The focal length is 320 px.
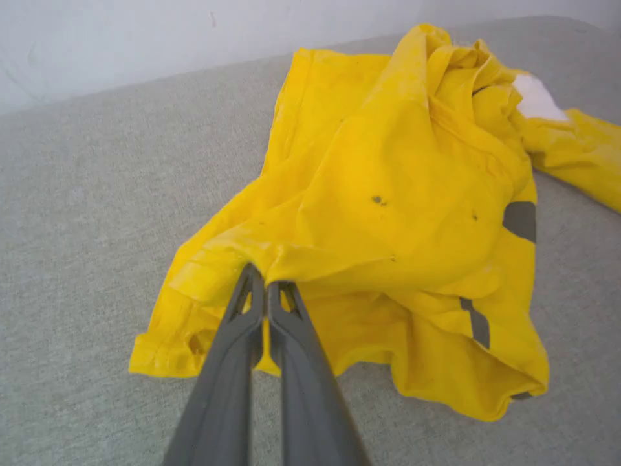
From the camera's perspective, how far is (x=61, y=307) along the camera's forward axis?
0.155 metres

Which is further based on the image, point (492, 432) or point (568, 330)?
point (568, 330)

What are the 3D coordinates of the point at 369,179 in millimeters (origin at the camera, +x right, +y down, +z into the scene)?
(30, -27, 167)

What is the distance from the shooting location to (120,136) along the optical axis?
23.8cm

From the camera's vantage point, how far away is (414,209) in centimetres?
16.4

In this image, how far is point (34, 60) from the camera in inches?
13.53

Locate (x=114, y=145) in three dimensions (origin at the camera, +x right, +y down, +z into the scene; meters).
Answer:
(-0.151, -0.068, 0.230)

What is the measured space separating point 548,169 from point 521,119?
40 mm

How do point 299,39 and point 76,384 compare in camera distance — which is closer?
point 76,384

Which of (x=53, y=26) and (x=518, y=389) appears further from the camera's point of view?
(x=53, y=26)

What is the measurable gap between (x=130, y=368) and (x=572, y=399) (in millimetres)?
216

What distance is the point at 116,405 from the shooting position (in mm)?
135

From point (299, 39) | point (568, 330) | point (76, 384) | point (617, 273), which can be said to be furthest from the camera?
point (299, 39)

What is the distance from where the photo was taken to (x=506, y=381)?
0.466 feet

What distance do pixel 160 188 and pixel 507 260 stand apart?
8.39 inches

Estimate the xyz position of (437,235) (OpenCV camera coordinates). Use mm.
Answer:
(60, 1, 158)

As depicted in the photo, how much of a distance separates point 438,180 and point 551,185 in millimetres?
118

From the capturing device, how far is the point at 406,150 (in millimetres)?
183

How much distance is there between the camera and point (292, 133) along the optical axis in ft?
0.764

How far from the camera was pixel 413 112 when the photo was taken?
0.193 meters

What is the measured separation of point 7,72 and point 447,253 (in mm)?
518

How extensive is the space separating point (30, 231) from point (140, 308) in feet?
0.319

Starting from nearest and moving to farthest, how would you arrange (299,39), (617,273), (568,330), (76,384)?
(76,384) < (568,330) < (617,273) < (299,39)
